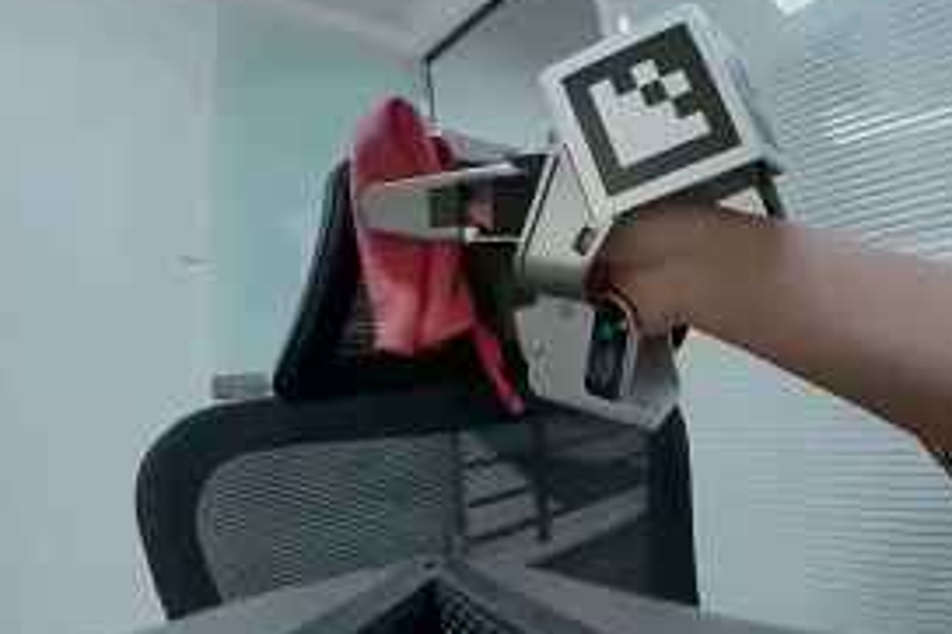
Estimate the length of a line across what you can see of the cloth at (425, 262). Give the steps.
True size ≈ 5.3 cm
Endpoints: (364, 279), (462, 252)
Size in pixels = sqrt((462 - 364)^2 + (279 - 252)^2) = 102 px
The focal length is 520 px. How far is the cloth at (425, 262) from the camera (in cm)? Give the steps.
Distance = focal length * true size / size in pixels = 520 * 5.3 / 102 = 27.0 cm
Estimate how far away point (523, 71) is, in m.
1.763
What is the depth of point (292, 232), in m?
1.784
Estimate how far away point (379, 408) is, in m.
0.361
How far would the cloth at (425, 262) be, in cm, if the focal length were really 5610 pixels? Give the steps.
Distance = focal length * true size / size in pixels = 5610 * 5.3 / 102 = 291.5 cm
